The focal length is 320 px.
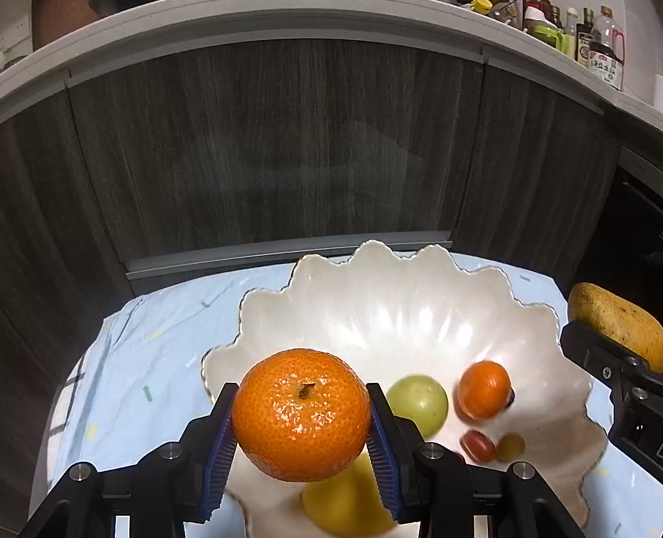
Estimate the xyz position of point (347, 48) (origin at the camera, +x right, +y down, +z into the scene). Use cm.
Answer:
(2.8, -28.6, 34.1)

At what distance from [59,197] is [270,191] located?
0.335 m

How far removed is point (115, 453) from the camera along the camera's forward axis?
6.69 inches

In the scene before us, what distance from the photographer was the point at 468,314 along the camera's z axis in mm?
274

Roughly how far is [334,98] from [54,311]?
0.635m

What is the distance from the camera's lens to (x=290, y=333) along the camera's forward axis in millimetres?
244

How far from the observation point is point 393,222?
522mm

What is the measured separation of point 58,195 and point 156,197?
16.9cm

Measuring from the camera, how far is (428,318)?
281 mm

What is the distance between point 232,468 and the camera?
142 mm

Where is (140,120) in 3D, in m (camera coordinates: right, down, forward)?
(-0.241, -0.205, 0.333)

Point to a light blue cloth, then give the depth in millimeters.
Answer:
[149, 367], 240 millimeters

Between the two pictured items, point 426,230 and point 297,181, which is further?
point 426,230

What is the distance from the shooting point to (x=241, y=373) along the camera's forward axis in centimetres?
19.8

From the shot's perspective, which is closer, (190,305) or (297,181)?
(190,305)

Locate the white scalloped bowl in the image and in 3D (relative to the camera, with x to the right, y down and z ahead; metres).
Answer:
(409, 310), at (0.071, 0.036, 0.283)

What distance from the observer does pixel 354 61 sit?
1.161 feet

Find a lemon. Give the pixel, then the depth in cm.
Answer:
(346,507), 12.7 cm

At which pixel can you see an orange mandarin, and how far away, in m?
(301, 414), 0.080 m

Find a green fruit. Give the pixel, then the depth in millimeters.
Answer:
(419, 403), 186 millimeters

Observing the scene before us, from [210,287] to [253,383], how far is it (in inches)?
10.50

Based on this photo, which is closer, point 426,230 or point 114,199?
point 114,199
